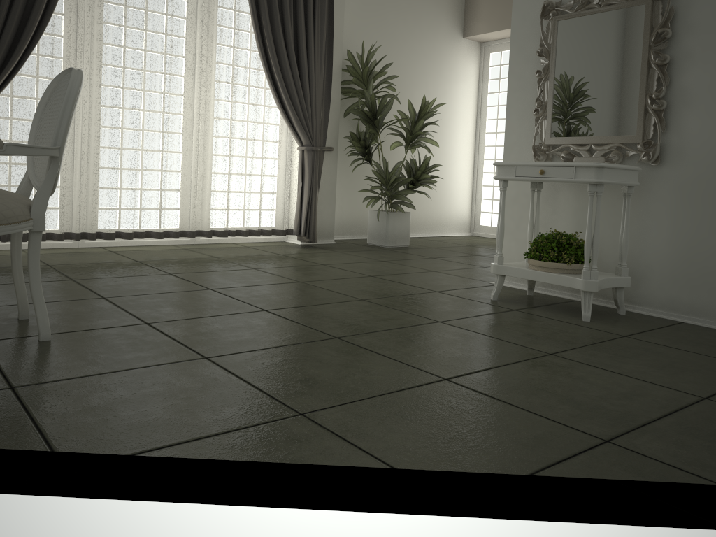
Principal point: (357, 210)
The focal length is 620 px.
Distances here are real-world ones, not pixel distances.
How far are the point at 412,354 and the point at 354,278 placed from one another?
177cm

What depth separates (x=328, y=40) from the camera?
591cm

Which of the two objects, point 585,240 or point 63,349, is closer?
point 63,349

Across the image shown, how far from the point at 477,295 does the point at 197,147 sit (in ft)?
9.10

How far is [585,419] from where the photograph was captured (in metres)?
1.80

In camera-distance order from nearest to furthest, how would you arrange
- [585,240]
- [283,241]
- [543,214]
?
[585,240] → [543,214] → [283,241]

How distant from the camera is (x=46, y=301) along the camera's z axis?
9.82 feet

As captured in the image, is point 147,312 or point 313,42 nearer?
point 147,312

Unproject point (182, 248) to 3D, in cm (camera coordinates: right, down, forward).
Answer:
(-150, 33, 529)

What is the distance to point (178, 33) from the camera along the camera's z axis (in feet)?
16.8

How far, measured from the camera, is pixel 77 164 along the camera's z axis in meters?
4.71

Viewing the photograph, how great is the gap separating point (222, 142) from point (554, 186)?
9.52 feet

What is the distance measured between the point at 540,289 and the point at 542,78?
52.7 inches

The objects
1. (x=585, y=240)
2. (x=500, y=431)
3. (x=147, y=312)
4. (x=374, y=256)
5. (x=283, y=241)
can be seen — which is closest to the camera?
(x=500, y=431)

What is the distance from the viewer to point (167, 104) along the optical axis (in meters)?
5.04

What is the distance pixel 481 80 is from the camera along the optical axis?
7.97 meters

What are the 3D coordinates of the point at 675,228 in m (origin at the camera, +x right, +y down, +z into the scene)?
(1.69, 0.10, 3.29)

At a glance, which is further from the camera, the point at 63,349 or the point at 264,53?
the point at 264,53

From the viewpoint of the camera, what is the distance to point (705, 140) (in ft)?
10.4

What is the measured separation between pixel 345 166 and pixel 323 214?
757mm

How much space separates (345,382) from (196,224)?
3638 millimetres

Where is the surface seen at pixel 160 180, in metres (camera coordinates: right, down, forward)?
(-1.61, -0.25, 5.05)

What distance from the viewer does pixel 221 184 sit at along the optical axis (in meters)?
5.42
